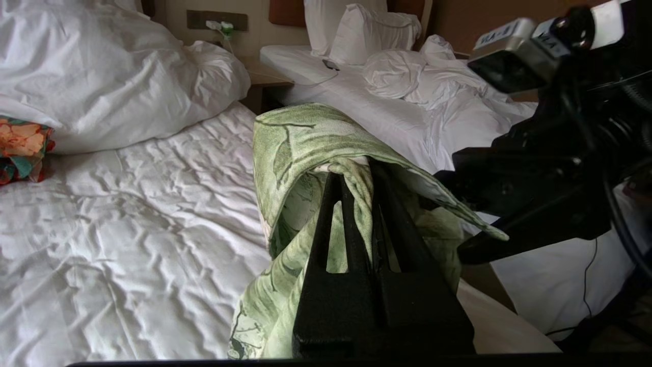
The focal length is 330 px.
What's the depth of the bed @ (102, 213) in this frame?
26 inches

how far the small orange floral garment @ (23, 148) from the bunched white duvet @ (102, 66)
10 inches

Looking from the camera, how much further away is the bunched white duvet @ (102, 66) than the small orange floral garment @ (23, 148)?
5 inches

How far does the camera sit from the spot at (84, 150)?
31 inches

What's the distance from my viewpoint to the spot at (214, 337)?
19 inches

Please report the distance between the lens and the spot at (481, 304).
25 inches

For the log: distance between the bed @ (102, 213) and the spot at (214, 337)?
14 inches

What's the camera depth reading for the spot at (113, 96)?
31 inches

